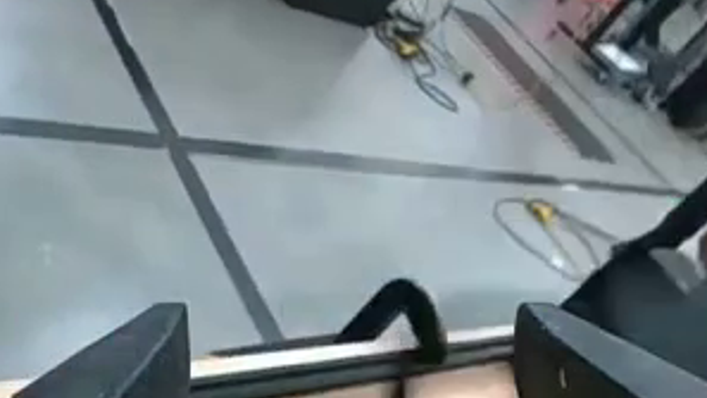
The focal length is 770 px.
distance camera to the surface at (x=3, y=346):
1.5 m
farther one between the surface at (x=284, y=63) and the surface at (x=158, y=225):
the surface at (x=284, y=63)
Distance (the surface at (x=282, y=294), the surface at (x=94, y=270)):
0.5 m
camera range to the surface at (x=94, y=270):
1.8 m
